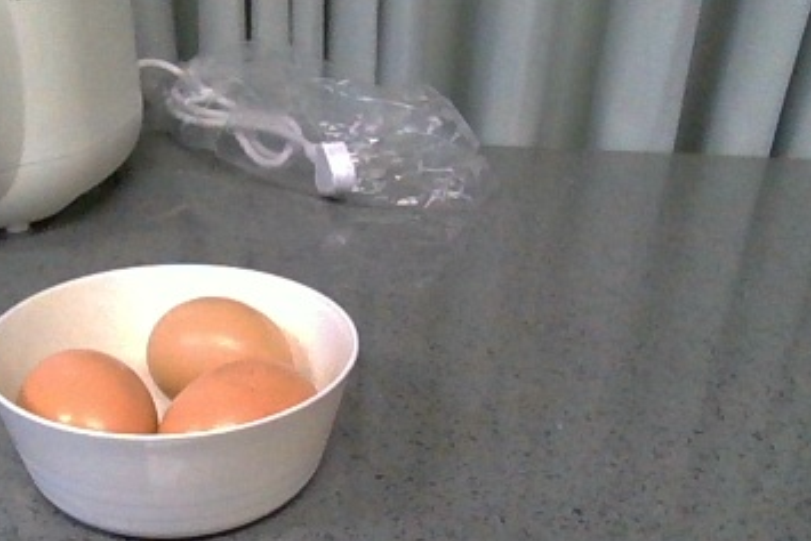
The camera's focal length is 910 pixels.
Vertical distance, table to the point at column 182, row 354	3.6 cm
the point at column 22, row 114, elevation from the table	7.0 cm
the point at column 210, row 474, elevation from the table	3.2 cm
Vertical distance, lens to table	17.9 cm
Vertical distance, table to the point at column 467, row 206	0.0 cm
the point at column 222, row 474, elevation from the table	3.1 cm
